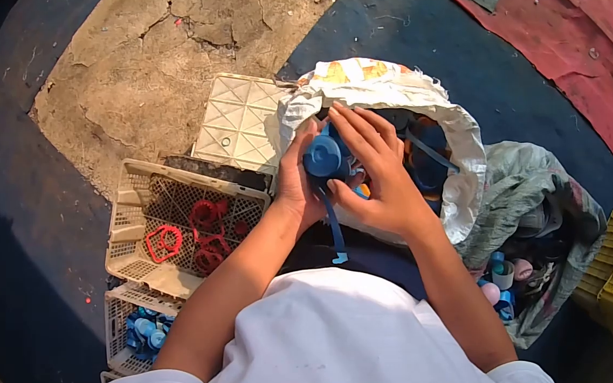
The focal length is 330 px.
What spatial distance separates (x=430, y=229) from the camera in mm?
373

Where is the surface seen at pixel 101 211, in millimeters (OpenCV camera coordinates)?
(-1095, 81, 1517)

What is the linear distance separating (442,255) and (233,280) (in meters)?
0.260

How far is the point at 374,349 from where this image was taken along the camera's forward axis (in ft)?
0.817

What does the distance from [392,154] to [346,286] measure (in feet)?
0.526

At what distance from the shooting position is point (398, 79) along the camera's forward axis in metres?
0.544

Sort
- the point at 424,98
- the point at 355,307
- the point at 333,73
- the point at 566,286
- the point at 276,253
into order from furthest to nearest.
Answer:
the point at 566,286, the point at 333,73, the point at 424,98, the point at 276,253, the point at 355,307

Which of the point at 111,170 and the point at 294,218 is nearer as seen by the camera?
the point at 294,218

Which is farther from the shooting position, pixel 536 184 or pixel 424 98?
pixel 536 184

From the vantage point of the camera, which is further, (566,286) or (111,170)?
(111,170)

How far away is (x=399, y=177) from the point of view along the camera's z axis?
0.367 m

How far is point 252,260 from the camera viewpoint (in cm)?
41.4

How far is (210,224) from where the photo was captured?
3.292 feet

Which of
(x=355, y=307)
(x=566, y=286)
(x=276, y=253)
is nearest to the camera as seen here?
(x=355, y=307)

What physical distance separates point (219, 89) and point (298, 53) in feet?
1.616

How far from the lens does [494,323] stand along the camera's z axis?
344mm

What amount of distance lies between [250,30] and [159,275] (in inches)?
46.19

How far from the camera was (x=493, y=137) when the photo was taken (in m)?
1.421

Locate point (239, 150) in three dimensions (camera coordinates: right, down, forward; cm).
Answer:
(-23.3, -14.5, 113.2)

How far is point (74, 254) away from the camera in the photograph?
1510 millimetres

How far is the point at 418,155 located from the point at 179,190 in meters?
0.742

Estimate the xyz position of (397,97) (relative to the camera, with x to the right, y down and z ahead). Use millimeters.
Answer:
(146, -155, 509)

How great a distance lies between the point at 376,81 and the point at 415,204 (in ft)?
0.843
